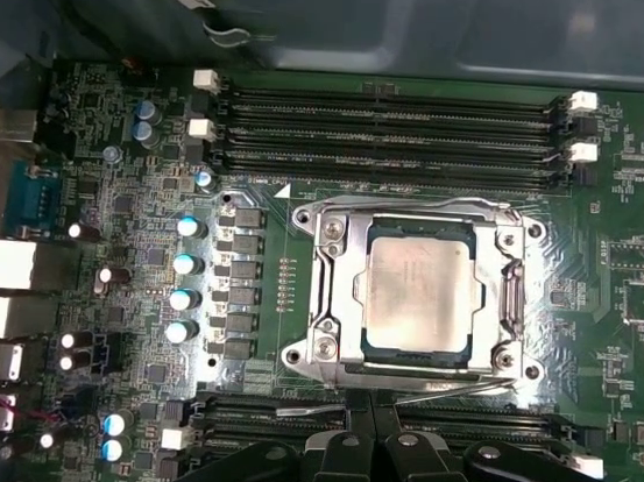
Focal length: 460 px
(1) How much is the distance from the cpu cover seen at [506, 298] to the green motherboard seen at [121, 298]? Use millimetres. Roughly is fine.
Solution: 153 mm
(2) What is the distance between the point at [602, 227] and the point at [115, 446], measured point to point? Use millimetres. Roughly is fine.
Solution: 209 mm
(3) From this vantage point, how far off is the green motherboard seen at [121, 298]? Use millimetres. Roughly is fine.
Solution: 189 mm
